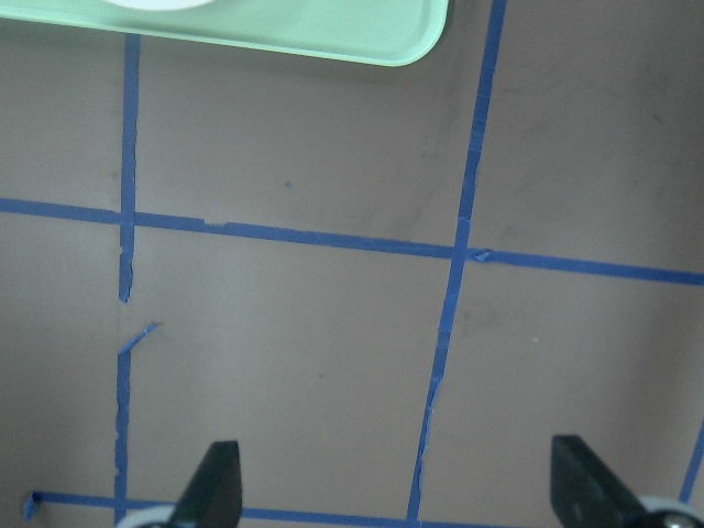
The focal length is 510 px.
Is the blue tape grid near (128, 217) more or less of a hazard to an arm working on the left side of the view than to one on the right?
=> more
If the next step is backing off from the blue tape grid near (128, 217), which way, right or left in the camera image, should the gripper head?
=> right
